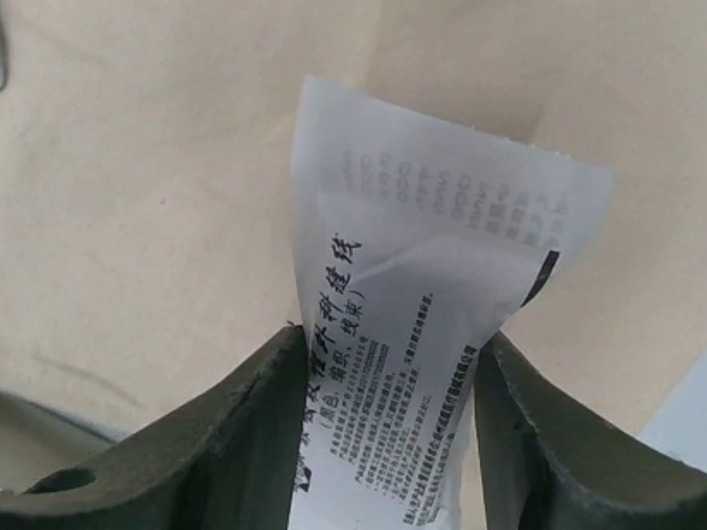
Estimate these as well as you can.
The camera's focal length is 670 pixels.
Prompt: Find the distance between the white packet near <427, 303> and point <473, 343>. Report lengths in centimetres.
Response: ~1.2 centimetres

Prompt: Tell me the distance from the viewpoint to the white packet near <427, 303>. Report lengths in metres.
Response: ~0.127 metres

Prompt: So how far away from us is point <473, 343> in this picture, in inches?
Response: ~5.1 inches

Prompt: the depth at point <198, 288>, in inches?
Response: ~7.2 inches

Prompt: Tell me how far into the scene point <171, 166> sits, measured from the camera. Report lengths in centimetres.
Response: ~16.7 centimetres

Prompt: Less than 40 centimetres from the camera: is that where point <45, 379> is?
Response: yep

